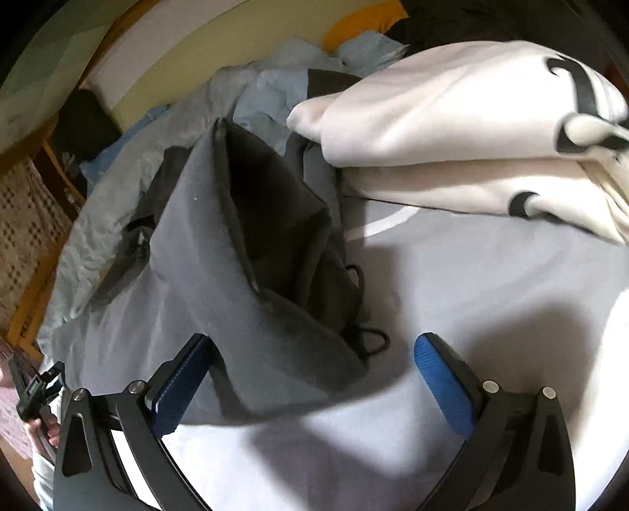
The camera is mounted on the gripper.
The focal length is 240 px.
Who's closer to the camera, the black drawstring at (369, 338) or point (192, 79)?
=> The black drawstring at (369, 338)
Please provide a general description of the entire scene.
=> A black gripper with blue pads is positioned over a pale grey and white surface that resembles bedding. A crumpled dark grey garment lies near the centre, with a bundle of white fabric bearing black markings towards the upper right. At the lower left, part of a person's hand is visible near another black device.
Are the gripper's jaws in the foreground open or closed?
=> The gripper's jaws are open.
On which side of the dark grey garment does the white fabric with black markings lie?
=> To its upper right
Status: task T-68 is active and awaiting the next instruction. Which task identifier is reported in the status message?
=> The reported task identifier is T-68.
